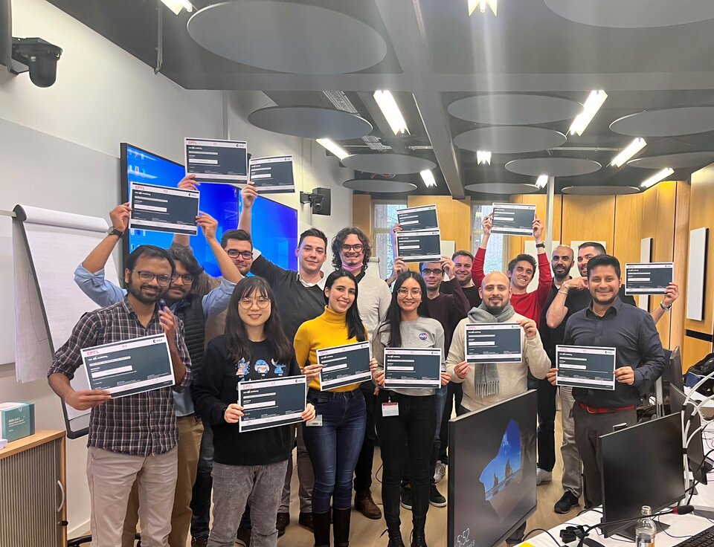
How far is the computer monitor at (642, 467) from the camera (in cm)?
158.0
